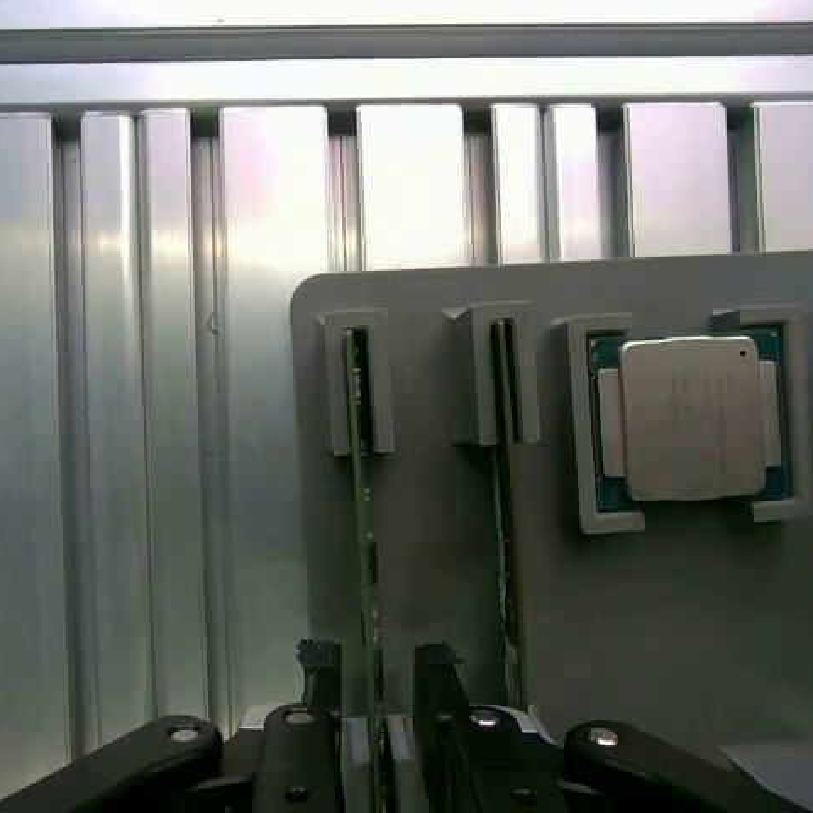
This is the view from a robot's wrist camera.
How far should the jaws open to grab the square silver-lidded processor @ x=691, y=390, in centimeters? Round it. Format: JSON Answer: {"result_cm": 4}
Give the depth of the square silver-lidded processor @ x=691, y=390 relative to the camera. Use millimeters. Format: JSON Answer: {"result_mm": 174}
